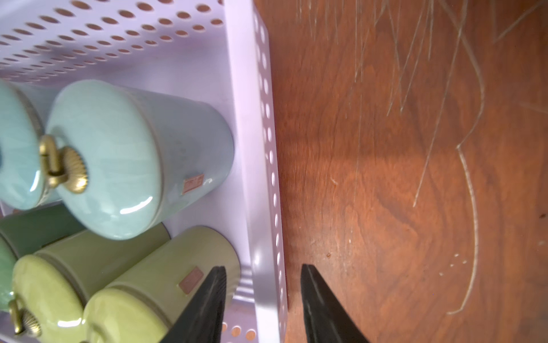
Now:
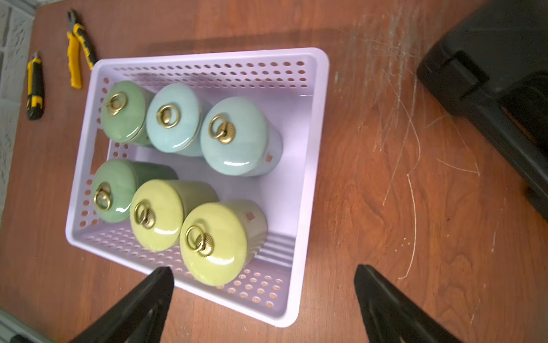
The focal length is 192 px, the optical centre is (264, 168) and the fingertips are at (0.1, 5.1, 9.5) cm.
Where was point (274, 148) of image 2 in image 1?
[204, 155]
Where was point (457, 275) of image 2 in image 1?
out of view
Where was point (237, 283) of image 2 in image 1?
out of view
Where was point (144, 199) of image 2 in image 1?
[16, 294]
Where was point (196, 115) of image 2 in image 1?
[29, 136]
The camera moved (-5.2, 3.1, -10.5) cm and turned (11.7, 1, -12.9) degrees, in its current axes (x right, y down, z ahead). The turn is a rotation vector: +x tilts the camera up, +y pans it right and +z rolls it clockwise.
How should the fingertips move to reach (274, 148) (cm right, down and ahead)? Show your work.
In image 1: (204, 155)
Lens distortion: small
Corrected for the turn = (204, 155) rotated by (-11.7, -1, 12.9) degrees = (200, 180)
Parallax in x = 200 - 274 = -74 px
Pixels from centre = 200 - 264 = -64 px
Depth = (focal length * move right - pixels from centre * move ahead) / parallax = (192 * (-5.2) - (-64) * (-10.5)) / (-74) = (-998.4 - 672) / (-74) = -1670.4 / (-74) = 22.6 cm
Right of the camera ≈ 1.1 cm
Down from the camera ≈ -2.2 cm
Offset = (right, down, depth) - fingertips = (1.1, -2.2, 22.6) - (0.1, 5.1, 9.5) = (1.0, -7.3, 13.1) cm
Between the fingers? no
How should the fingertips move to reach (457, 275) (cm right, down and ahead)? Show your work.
In image 1: out of view, so can't triangulate
Depth by eye ≈ 20.4 cm
Right of the camera ≈ 20.5 cm
Down from the camera ≈ 10.6 cm
Offset = (right, down, depth) - fingertips = (20.5, 10.6, 20.4) - (0.1, 5.1, 9.5) = (20.4, 5.5, 10.9) cm
Between the fingers? no
